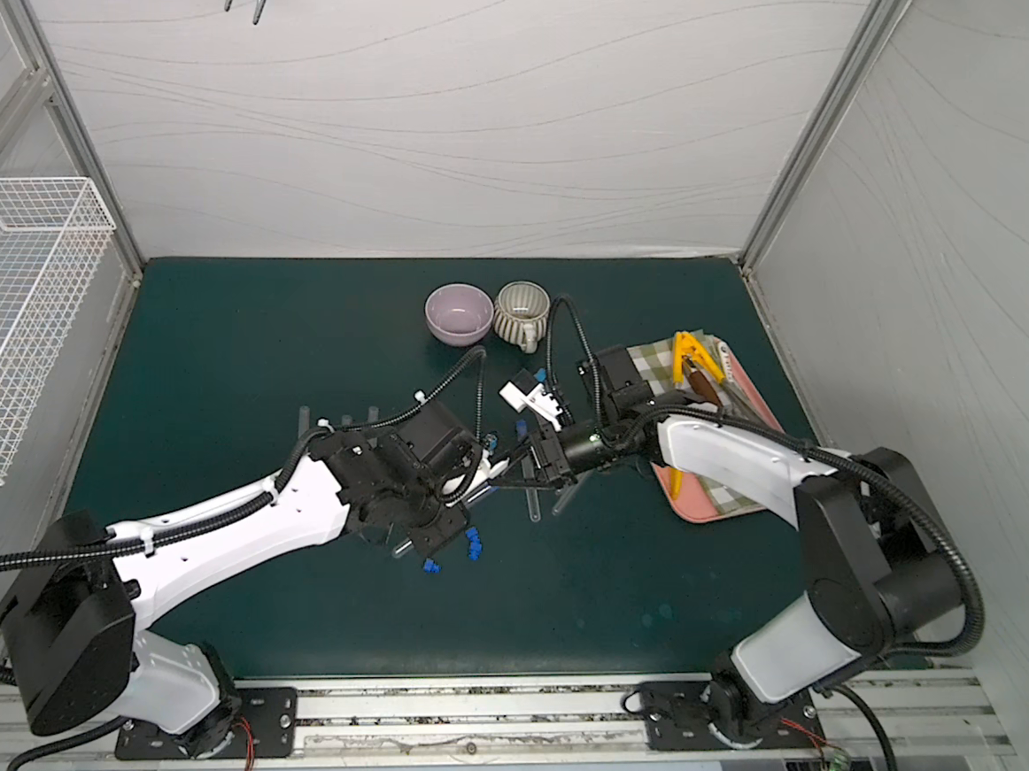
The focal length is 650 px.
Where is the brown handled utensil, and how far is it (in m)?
(703, 387), 1.039 m
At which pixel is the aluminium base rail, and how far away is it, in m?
(367, 728), 0.760 m
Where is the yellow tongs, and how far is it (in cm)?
(684, 345), 106.6 cm
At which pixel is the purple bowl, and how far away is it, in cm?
(459, 315), 112.0 cm
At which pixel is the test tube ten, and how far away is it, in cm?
(565, 491), 92.7 cm
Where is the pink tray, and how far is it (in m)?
(699, 366), 1.060 m
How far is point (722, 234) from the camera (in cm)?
124.3
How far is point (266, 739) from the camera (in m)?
0.732
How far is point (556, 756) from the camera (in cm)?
73.2
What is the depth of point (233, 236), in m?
1.218
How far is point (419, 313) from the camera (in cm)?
107.9
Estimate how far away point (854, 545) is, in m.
0.464
